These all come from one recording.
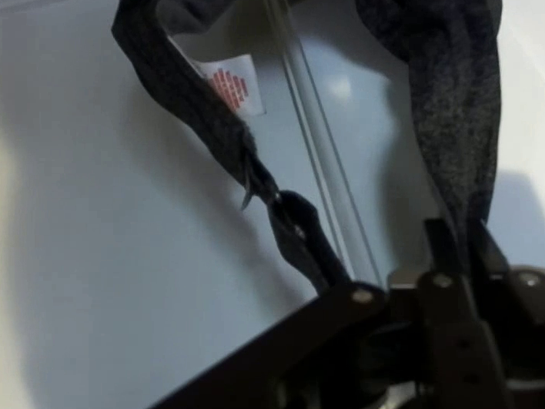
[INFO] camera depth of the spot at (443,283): 0.12 m
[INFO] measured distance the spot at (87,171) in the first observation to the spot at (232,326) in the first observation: 0.11 m
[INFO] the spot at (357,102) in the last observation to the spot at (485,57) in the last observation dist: 0.08 m
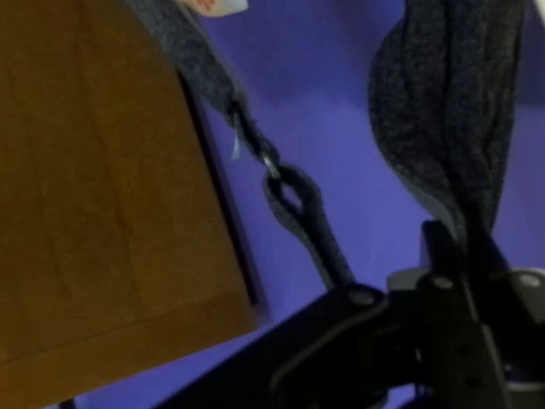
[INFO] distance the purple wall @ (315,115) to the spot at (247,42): 0.10 m
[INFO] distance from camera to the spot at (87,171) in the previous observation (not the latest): 0.30 m
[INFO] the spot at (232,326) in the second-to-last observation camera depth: 0.24 m
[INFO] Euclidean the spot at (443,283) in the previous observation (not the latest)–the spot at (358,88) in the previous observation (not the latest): 0.16 m
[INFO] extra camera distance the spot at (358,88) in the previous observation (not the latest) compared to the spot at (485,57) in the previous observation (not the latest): 0.07 m
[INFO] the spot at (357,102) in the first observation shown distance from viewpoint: 0.26 m
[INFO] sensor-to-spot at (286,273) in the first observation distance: 0.25 m
